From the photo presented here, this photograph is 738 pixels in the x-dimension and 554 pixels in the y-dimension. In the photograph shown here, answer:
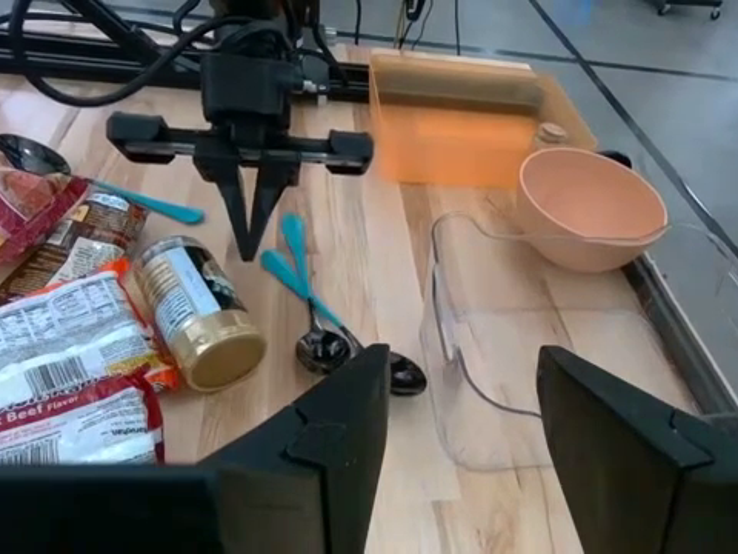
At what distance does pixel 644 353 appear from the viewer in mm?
437

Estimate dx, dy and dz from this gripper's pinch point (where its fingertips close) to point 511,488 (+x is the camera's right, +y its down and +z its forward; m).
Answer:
(0.079, 0.131, 0.237)

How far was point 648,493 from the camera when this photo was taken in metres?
0.061

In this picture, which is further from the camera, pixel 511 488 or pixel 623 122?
pixel 623 122

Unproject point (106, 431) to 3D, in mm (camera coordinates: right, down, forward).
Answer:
(-146, 87, 295)

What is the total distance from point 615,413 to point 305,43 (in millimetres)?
678

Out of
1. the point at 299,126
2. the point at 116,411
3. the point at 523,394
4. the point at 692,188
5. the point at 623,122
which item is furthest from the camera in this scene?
the point at 623,122

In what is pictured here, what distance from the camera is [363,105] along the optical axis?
678 mm

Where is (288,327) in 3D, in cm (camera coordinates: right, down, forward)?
(-6.5, 4.1, 42.1)

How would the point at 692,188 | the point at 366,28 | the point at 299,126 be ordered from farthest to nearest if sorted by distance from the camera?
the point at 366,28 > the point at 692,188 > the point at 299,126

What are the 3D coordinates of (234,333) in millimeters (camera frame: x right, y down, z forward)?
(-90, 38, 348)

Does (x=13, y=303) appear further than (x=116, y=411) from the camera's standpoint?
Yes

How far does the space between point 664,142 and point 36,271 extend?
2768mm

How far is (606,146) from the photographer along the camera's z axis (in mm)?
2334

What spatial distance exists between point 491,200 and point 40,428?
0.456 metres

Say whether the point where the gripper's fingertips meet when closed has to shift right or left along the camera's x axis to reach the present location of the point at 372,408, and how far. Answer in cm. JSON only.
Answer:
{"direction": "left", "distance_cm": 2.1}

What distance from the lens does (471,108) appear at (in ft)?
2.255

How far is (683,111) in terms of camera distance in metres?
2.694

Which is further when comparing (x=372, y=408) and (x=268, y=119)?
(x=268, y=119)

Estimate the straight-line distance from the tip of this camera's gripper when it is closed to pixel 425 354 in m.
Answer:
0.313

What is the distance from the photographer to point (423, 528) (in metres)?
0.322

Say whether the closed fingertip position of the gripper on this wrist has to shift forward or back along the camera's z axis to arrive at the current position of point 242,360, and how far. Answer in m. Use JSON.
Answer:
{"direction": "forward", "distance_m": 0.257}

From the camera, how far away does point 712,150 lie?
7.993 ft

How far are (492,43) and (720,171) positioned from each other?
1.519 m

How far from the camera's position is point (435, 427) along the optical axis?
0.372m

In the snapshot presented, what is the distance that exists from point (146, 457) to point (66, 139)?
0.407 metres

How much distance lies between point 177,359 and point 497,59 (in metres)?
2.977
